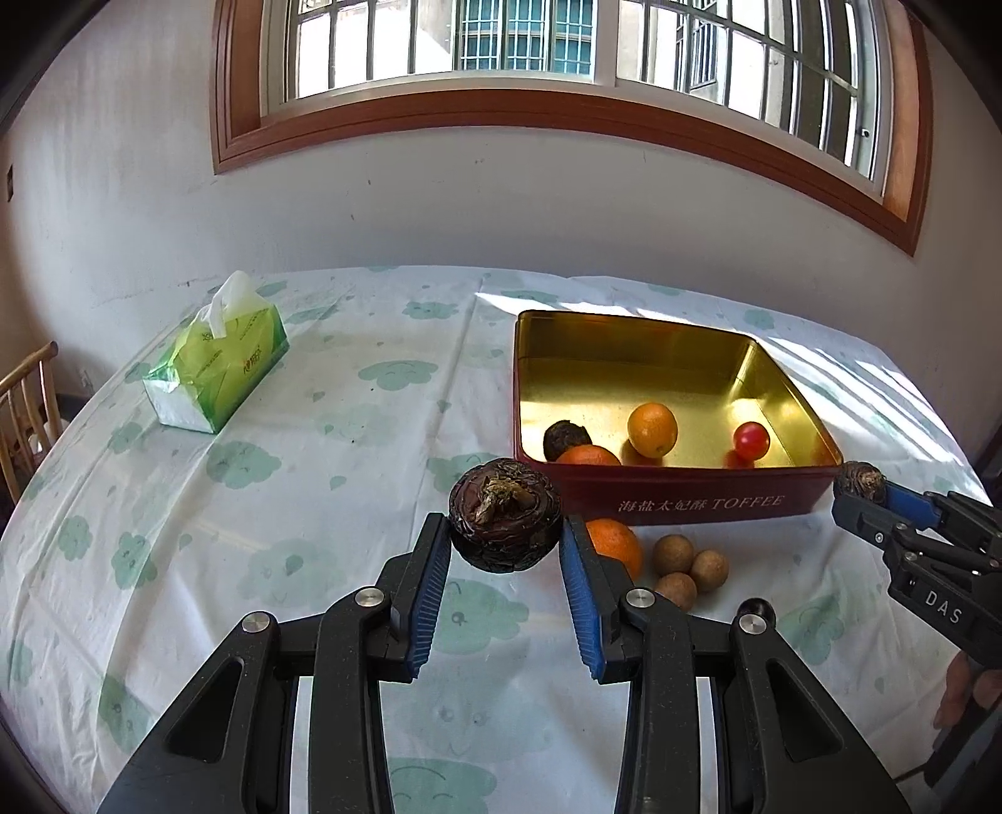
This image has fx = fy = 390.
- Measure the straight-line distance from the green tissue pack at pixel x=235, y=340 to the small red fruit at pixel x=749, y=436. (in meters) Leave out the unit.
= 0.433
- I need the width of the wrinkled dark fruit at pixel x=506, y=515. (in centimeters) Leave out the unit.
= 3.4
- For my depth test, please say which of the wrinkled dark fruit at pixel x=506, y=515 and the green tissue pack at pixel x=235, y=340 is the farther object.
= green tissue pack
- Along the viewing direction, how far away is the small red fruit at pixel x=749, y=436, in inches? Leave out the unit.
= 9.7
